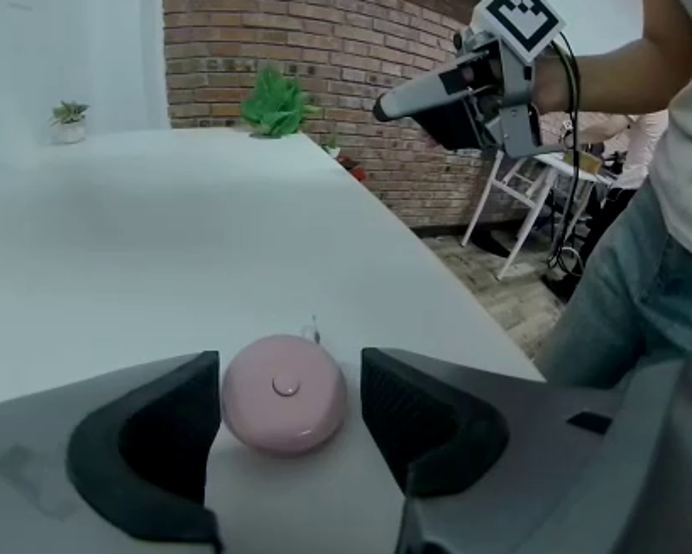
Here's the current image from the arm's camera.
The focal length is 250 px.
closest to lens, the small round pink tape measure at 286,393 or the spot at pixel 93,436 - the spot at pixel 93,436
the spot at pixel 168,110 depth (from camera) - 69.6 centimetres
camera-to-spot at pixel 254,158 distance - 32.0 centimetres
depth excess of the spot at pixel 351,73 over the spot at pixel 185,102 - 18.3 centimetres
closest to lens, the spot at pixel 401,104 or the spot at pixel 88,315 - the spot at pixel 88,315
